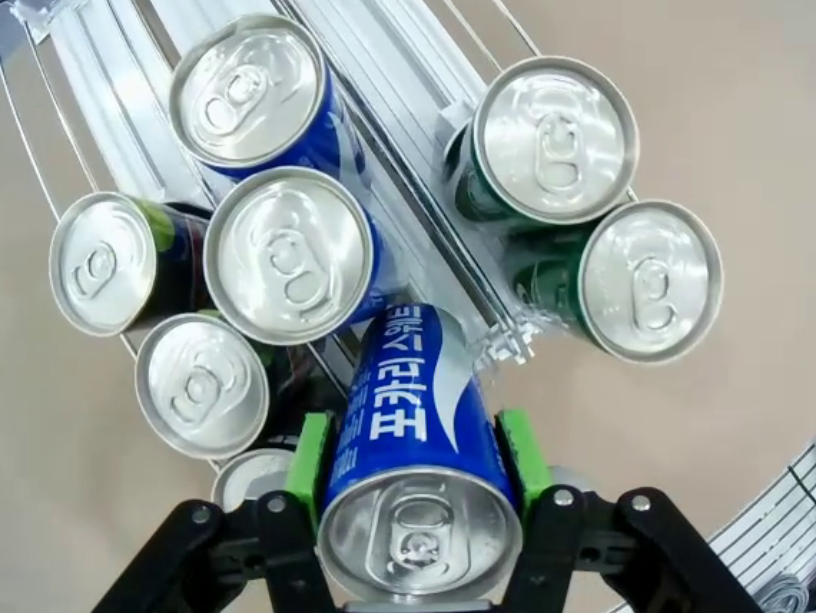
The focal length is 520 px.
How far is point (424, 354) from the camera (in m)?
0.16
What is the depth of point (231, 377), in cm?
16.4
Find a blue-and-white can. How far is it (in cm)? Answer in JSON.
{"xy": [255, 106], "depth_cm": 13.9}
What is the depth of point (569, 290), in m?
0.16
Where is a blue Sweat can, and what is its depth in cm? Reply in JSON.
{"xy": [299, 268], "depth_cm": 14.3}
